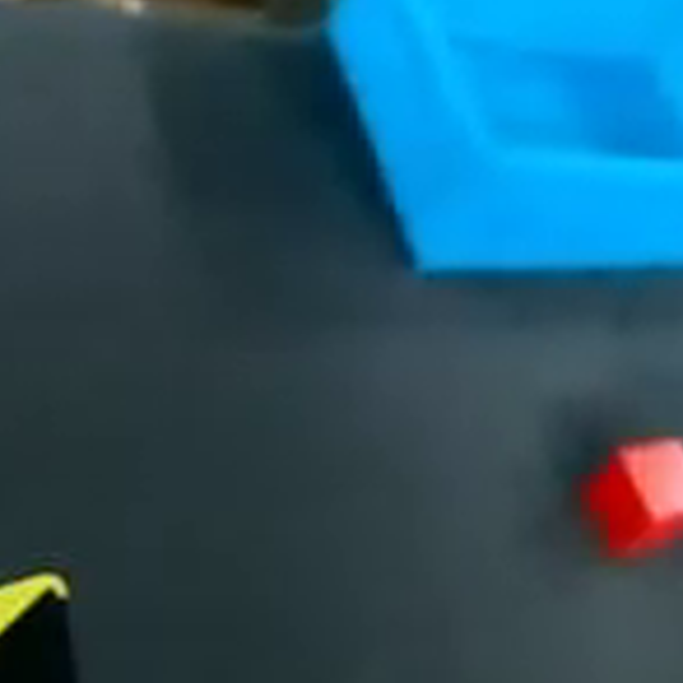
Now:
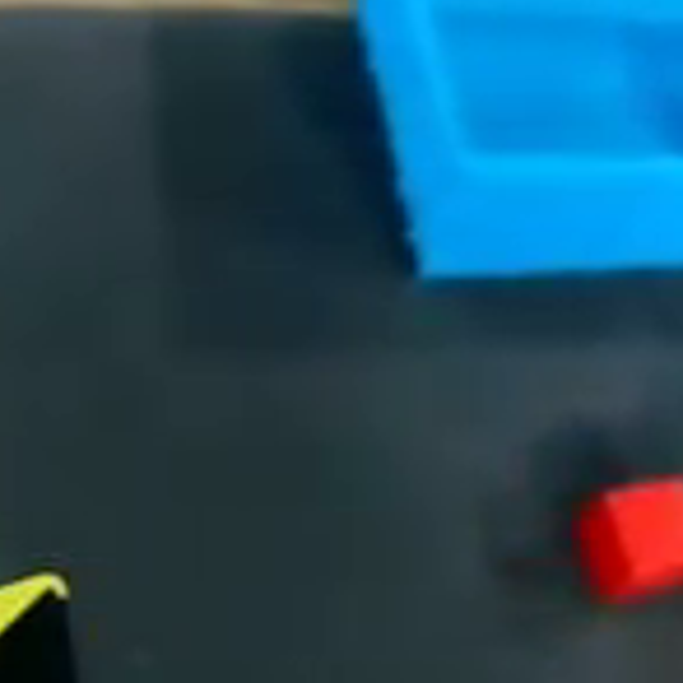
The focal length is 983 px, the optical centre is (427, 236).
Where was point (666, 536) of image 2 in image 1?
[659, 494]
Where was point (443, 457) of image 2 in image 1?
[457, 428]
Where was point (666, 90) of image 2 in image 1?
[605, 111]
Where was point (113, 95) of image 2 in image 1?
[105, 85]
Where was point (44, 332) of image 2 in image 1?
[70, 308]
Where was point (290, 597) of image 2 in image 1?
[342, 559]
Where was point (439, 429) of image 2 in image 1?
[449, 404]
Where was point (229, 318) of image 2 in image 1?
[246, 299]
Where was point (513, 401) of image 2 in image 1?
[509, 379]
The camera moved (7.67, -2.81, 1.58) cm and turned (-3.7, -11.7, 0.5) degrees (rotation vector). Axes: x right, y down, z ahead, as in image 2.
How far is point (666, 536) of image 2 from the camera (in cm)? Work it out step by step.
Match in image 1: (659, 494)
Lens distortion: too large to triangulate
Depth: about 29.6 cm
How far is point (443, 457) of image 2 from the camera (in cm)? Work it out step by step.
Match in image 1: (457, 428)
Lens distortion: small
Without the rotation = (457, 428) rotated by (3.7, 11.7, -0.5) degrees = (662, 366)
Disparity in x = 662 - 443 = 219 px
Pixels from centre = 662 - 427 = 235 px
Depth = (focal length * move right - pixels from centre * move ahead) / disparity = (983 * 7.67 - 235 * 1.58) / 219 = (7539.61 - 371.3) / 219 = 7168.31 / 219 = 32.7 cm
